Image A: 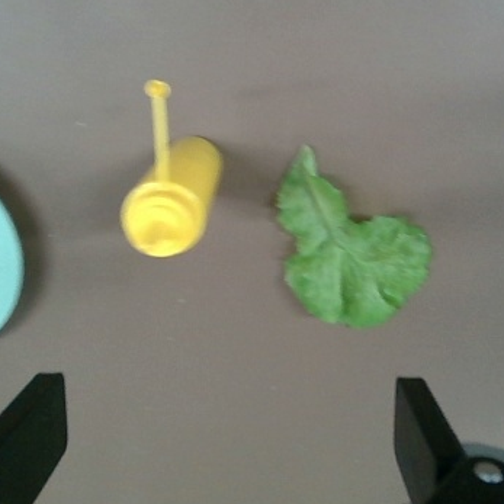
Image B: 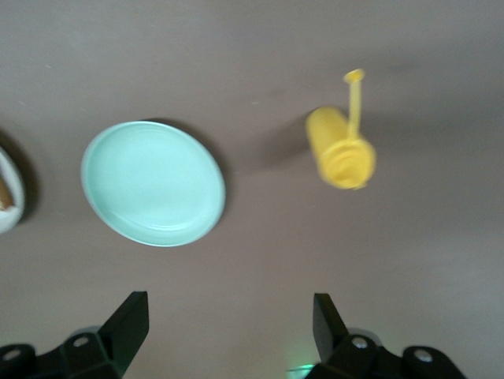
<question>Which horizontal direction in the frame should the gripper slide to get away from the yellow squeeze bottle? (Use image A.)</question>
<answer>right</answer>
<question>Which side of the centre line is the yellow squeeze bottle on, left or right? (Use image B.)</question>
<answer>right</answer>
